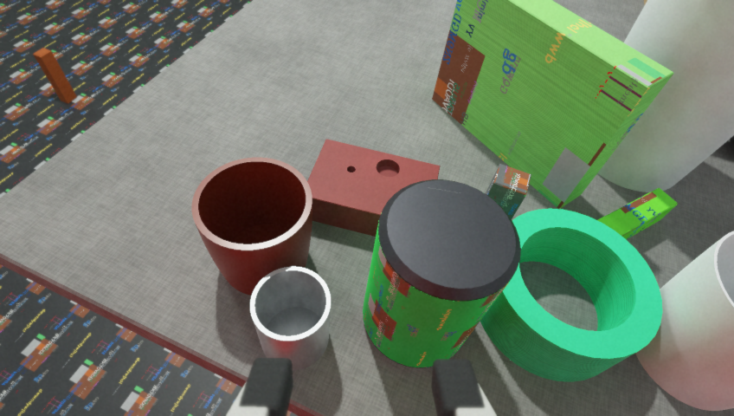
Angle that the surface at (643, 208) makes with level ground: 0°
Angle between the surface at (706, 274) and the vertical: 1°
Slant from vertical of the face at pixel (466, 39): 0°
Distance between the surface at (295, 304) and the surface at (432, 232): 12.8 centimeters
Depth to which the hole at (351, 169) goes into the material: 0.5 centimeters
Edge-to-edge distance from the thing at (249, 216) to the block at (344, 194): 1.1 centimeters
